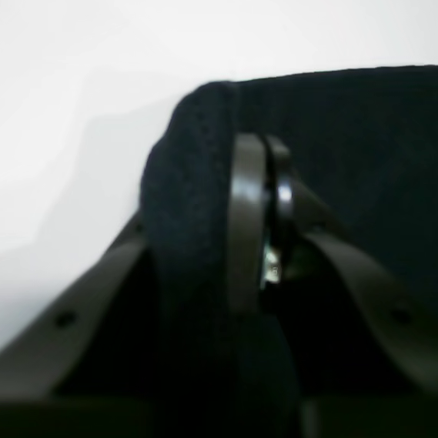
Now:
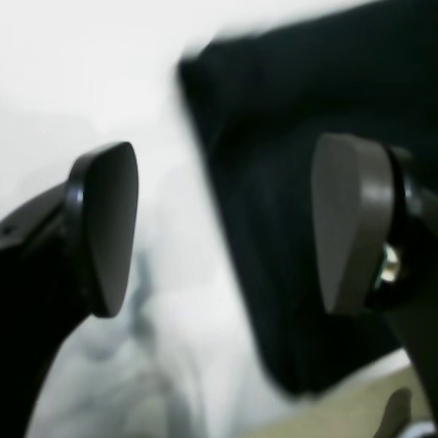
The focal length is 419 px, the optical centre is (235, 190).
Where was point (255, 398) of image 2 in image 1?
out of view
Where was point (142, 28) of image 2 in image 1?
out of view
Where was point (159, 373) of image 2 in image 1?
out of view
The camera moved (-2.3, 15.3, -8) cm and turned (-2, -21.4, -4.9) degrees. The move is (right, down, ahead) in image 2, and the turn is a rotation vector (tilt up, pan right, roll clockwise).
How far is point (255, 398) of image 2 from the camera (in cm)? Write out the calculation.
Match in image 1: out of view, so can't triangulate
Depth by eye ≈ 22.2 cm
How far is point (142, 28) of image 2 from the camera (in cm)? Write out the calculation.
Match in image 1: out of view, so can't triangulate
Depth by eye ≈ 17.0 cm
